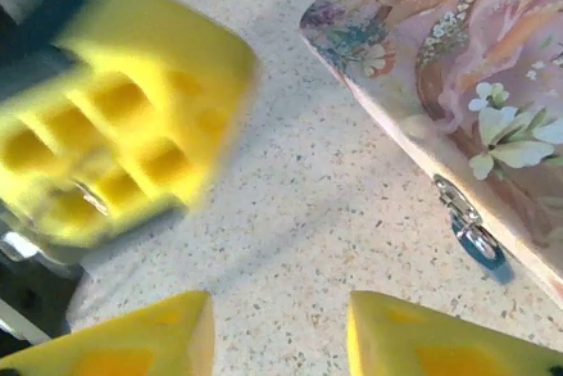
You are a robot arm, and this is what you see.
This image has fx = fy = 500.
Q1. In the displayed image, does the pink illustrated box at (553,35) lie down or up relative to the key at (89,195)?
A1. up

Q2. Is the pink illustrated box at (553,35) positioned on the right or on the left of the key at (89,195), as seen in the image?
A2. right

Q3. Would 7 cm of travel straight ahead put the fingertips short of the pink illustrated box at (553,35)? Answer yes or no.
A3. yes

